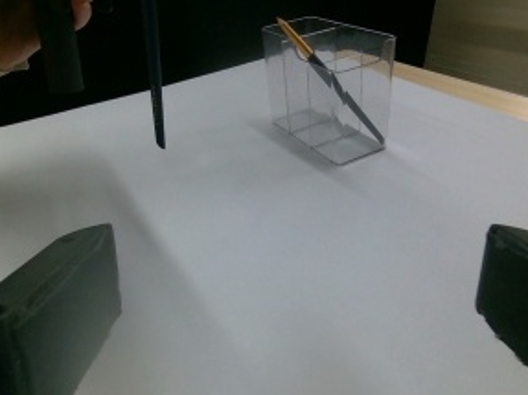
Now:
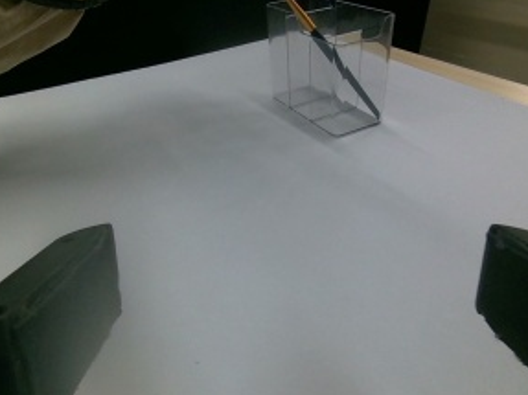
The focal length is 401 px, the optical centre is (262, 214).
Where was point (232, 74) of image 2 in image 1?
[231, 96]
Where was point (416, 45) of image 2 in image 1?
[421, 57]
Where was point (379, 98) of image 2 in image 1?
[383, 122]
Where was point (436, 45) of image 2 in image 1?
[440, 52]
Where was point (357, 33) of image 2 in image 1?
[357, 57]
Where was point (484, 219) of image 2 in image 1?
hidden
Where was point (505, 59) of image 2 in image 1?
[512, 66]
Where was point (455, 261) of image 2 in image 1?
[469, 307]
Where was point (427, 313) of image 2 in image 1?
[440, 370]
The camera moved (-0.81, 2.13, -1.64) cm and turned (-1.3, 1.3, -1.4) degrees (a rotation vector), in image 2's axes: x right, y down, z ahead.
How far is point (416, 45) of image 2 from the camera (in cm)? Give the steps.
Match in image 1: (421, 57)
Lens distortion: small
With the camera's turn undone = (421, 57) rotated by (1.3, -1.3, 1.4) degrees = (416, 52)
Disparity in y = 52 - 45 = 7 px, too small to triangulate
Estimated depth ≈ 132.6 cm
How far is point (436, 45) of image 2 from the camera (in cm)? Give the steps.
Match in image 1: (440, 52)
Lens distortion: small
With the camera's turn undone = (440, 52) rotated by (1.3, -1.3, 1.4) degrees = (435, 47)
Disparity in y = 47 - 45 = 2 px, too small to triangulate
Estimated depth ≈ 150.5 cm
